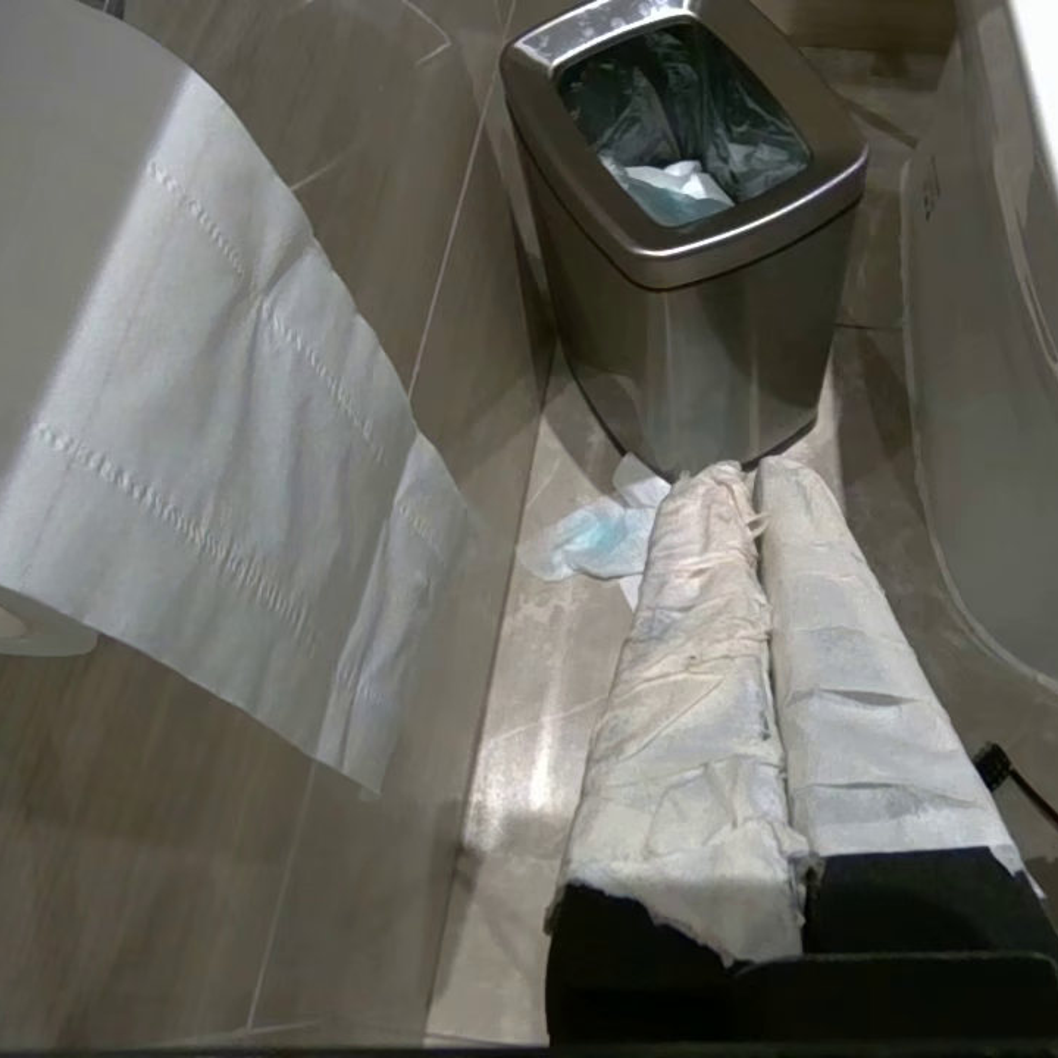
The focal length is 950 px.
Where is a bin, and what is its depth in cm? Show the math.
Position in the image: (651, 83)
Edges: (544, 259), (862, 189)
Span in pixels = √((862 − 544)² + (259 − 189)²) = 326 px
True span ≈ 22.3 cm
Depth = focal length × true span / span in pixels = 950 × 22.3 / 326 = 65.0 cm
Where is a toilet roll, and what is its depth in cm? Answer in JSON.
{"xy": [63, 398], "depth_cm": 15.0}
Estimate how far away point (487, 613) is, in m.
0.735
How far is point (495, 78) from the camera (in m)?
0.643
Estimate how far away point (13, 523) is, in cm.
14.3
